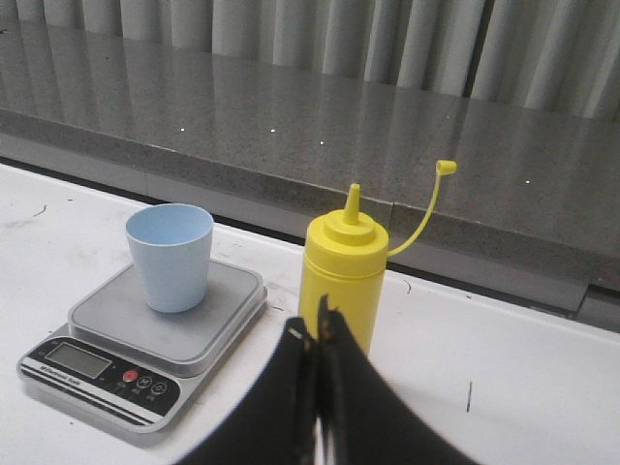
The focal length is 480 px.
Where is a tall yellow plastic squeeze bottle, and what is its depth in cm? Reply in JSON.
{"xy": [345, 252], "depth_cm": 34.3}
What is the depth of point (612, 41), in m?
0.921
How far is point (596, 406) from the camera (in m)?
0.442
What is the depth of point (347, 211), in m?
0.353
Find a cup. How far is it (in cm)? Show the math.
Location: (169, 234)
Endpoints: (170, 203), (170, 312)
Size in pixels = 312 - 203 = 109 px
Real size ≈ 10.1 cm
Depth = focal length × real size / size in pixels = 480 × 10.1 / 109 = 44.5 cm
